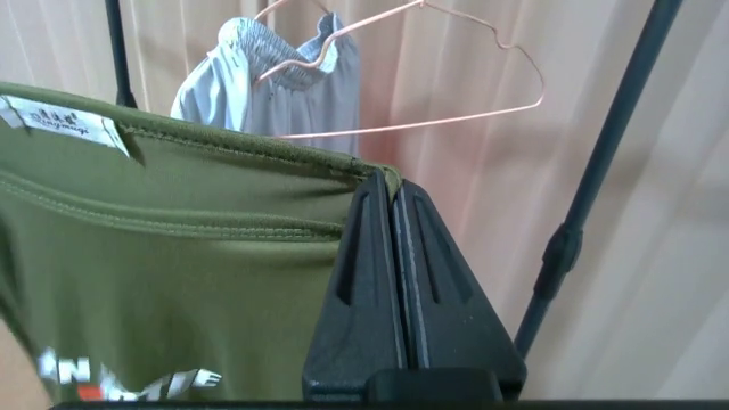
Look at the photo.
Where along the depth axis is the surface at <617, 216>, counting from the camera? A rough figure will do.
Roughly 67 cm
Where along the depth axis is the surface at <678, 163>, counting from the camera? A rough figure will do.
Roughly 60 cm
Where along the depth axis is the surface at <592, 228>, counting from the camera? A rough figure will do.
Roughly 69 cm
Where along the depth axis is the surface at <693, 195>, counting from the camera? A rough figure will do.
Roughly 62 cm
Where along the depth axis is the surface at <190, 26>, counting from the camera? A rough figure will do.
Roughly 72 cm
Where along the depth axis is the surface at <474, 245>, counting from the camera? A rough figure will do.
Roughly 78 cm
